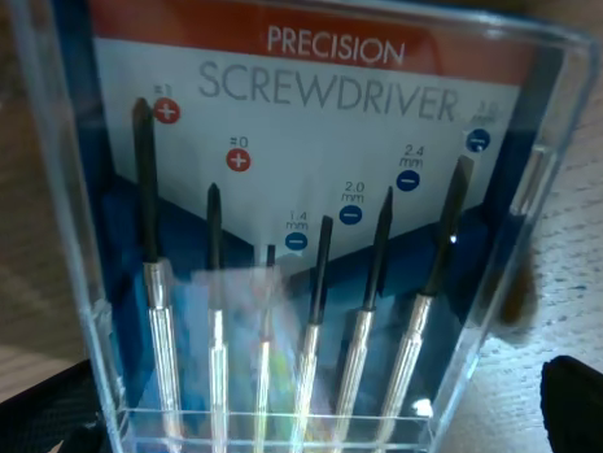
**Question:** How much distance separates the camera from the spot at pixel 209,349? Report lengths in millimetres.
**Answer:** It's about 82 mm away.

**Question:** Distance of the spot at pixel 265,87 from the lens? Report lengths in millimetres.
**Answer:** Depth: 61 mm.

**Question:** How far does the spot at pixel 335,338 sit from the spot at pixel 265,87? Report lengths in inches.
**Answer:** About 2 in, straight-line.

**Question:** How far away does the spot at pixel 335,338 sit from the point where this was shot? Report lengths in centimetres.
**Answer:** Around 8 cm.

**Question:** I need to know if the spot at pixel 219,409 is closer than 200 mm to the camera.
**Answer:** Yes

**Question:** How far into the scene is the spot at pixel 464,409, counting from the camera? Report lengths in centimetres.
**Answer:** 11 cm or so.

